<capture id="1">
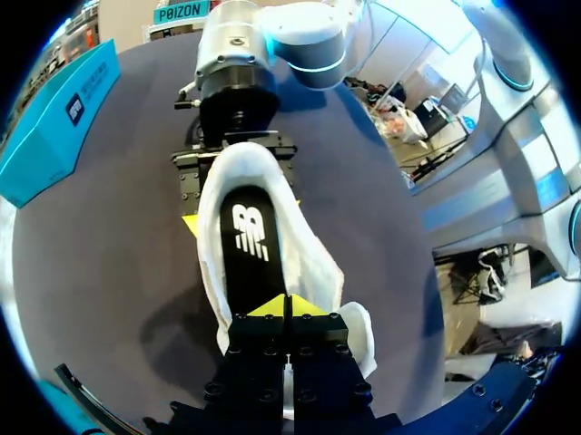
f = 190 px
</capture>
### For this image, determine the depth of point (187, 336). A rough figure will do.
166 mm

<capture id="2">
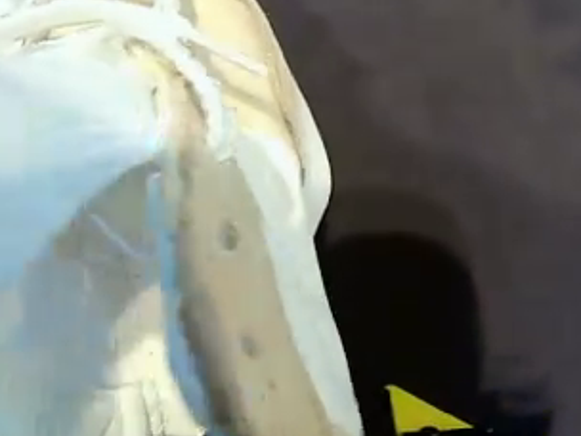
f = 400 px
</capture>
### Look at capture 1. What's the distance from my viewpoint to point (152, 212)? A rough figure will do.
198 mm

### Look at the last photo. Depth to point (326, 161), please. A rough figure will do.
146 mm

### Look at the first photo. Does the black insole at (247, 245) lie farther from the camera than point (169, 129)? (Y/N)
N

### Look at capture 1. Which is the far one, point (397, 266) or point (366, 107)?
Point (366, 107)

